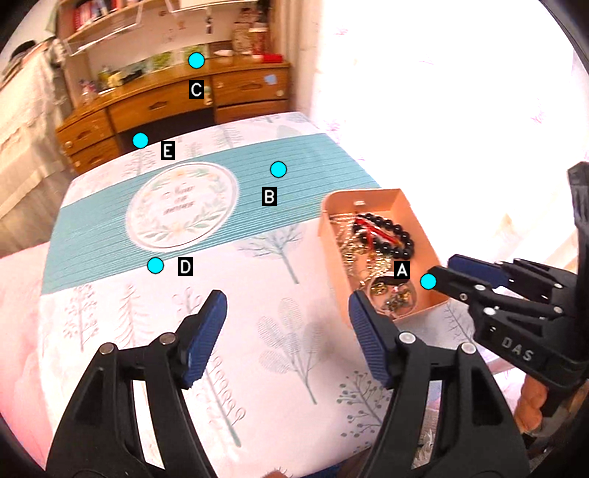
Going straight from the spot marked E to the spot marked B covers 875 millimetres.
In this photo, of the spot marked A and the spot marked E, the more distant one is the spot marked E.
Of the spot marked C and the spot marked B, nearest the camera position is the spot marked B.
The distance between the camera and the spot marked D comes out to 266 millimetres.
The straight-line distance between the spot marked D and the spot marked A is 313 millimetres.
